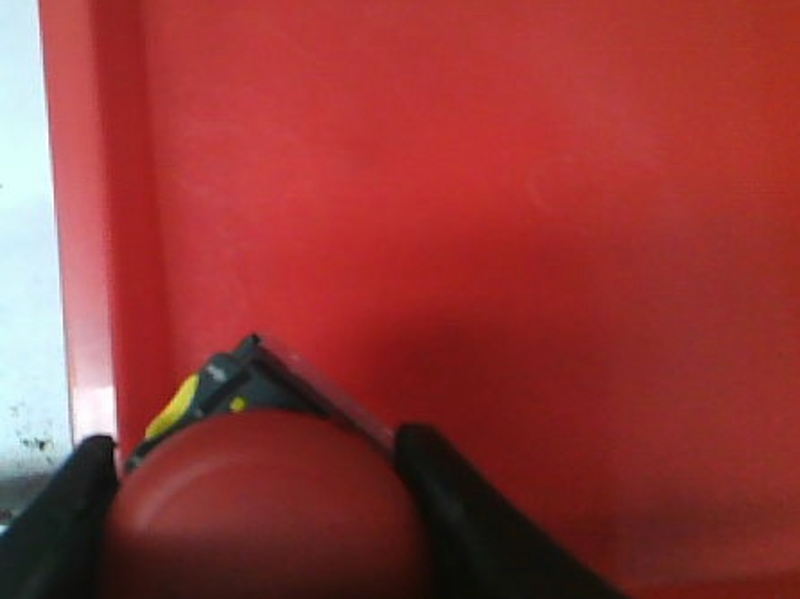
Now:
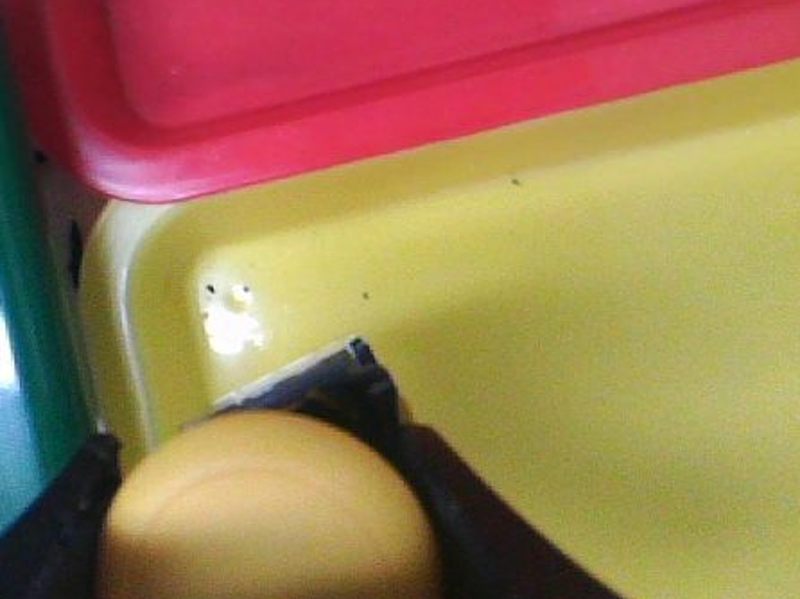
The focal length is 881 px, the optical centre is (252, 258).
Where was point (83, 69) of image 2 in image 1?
hidden
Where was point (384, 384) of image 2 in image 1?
moved
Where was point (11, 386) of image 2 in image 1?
out of view
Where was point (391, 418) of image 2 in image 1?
on the gripper
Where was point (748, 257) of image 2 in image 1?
out of view
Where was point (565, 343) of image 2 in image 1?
out of view
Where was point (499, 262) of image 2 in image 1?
out of view
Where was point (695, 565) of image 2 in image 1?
out of view
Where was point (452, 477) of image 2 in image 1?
on the gripper
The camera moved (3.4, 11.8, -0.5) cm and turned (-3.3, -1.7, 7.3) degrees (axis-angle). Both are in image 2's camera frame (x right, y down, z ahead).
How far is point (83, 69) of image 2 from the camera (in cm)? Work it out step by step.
In image 1: hidden, so can't triangulate
Estimated depth ≈ 22.7 cm
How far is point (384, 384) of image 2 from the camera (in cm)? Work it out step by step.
In image 1: it moved, so can't triangulate
Estimated depth ≈ 11.0 cm
